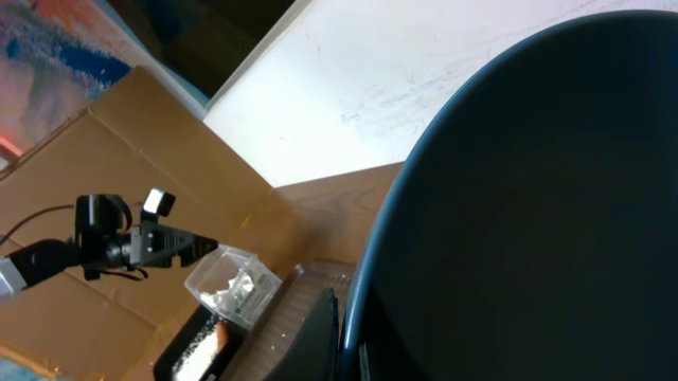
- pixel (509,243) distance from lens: 133 millimeters.
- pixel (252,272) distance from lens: 671 millimeters.
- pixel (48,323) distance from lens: 927 millimeters.
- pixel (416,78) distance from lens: 554 millimeters.
